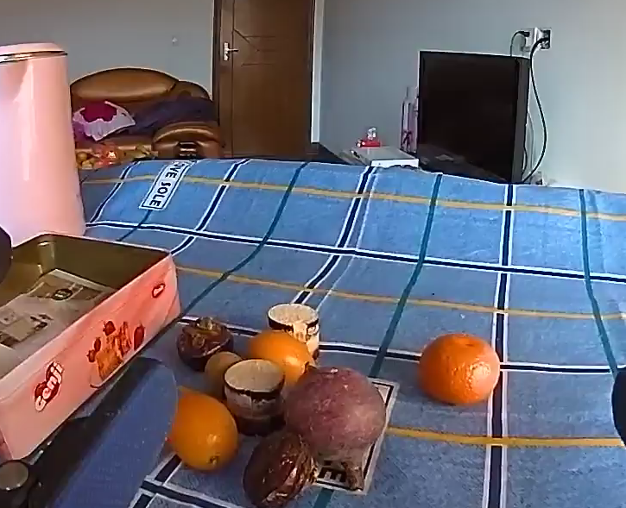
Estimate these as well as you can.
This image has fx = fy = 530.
1. Measured from the camera, is the purple passion fruit at pixel (335, 412) farther than the pink kettle at pixel (22, 143)? (yes/no)
No.
2. Work out which of the point at (490, 386) and the point at (391, 250) is closer to the camera.
The point at (490, 386).
3. Give the depth of the point at (256, 498) relative to the camera. Use inches.
8.3 in.
4. From this vantage point, how far off is the point at (253, 135)? Use inches.
179.6 in.
5. What's the z-distance of the point at (357, 367) from the camera? Use inches.
13.1 in.
6. Which has the larger distance to the camera, the point at (548, 105) or the point at (382, 263)?
The point at (548, 105).
7. Could you work out the distance between the point at (548, 105) and the purple passion fruit at pixel (335, 412)? Use inches.
68.8 in.
